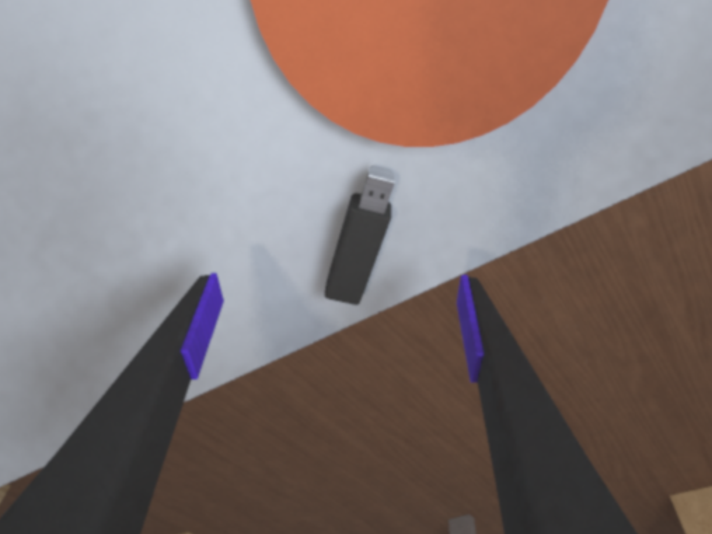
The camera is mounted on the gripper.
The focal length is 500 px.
Q: What depth would a depth sensor at the camera report for the coaster @ (x=428, y=18) (centimetres)? A rough figure will do. Write numbers in words.
A: twelve centimetres
Q: Now find how far the plug @ (x=360, y=237) is from the coaster @ (x=428, y=18). [centimetres] A rough figure will do. Write numbers in words.
A: seven centimetres
Q: Compute the depth of the plug @ (x=360, y=237) in camera coordinates. [centimetres] A rough figure will do. Write numbers in words.
A: sixteen centimetres
